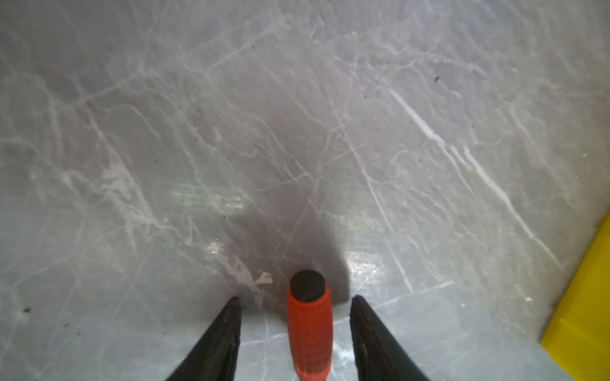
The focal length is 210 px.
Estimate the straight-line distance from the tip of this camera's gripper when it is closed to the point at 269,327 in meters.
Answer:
0.021

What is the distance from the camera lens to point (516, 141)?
0.307ft

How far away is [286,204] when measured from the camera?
0.092 metres

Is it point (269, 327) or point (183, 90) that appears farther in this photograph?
point (269, 327)

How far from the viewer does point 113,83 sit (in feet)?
0.254

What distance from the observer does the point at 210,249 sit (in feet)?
0.305

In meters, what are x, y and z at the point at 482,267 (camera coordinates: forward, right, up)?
(0.105, 0.090, -0.037)

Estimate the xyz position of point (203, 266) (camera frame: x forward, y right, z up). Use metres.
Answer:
(0.094, -0.043, -0.033)

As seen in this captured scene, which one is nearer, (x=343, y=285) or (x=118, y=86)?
(x=118, y=86)

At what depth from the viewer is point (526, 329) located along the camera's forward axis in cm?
11.5

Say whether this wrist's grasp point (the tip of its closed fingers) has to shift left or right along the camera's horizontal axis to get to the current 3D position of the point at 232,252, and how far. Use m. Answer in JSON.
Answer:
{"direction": "left", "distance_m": 0.029}

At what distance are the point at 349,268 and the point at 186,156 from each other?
0.276ft

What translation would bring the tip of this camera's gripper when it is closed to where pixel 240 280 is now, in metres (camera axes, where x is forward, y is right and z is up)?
(0.003, -0.026, 0.011)

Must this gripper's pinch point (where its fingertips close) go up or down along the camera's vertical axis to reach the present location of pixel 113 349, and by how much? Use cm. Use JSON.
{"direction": "down", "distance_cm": 1.9}

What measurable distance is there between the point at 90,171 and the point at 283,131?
0.249ft

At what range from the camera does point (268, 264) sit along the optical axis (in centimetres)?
9.7

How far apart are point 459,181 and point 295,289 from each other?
8.4cm

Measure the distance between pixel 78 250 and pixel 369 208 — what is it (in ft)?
0.407

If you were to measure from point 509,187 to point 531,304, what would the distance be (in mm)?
64

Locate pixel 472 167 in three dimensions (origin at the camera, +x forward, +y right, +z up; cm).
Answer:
(9.4, 7.7, 0.8)

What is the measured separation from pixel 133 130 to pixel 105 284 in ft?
0.211

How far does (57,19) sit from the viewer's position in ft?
0.237

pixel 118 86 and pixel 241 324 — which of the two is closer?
pixel 118 86

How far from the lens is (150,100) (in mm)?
79

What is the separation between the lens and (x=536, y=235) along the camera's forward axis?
0.104m
